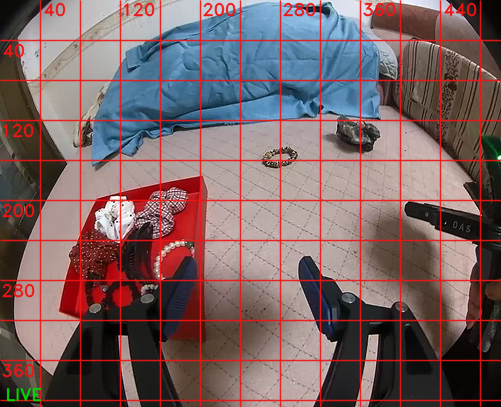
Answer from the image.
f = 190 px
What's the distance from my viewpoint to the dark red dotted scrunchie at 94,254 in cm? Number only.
21
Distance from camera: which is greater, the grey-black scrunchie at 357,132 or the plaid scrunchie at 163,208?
grey-black scrunchie
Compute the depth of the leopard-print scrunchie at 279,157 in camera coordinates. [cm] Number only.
36
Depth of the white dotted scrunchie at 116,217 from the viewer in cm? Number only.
27
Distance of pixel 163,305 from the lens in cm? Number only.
7
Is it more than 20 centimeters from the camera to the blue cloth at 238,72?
Yes
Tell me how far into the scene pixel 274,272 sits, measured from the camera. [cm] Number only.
22
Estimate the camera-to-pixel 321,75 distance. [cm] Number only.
44
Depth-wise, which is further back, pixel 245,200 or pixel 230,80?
pixel 230,80
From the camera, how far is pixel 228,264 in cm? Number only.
23
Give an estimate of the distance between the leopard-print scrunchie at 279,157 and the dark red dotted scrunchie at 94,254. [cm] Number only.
37
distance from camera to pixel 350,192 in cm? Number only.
29
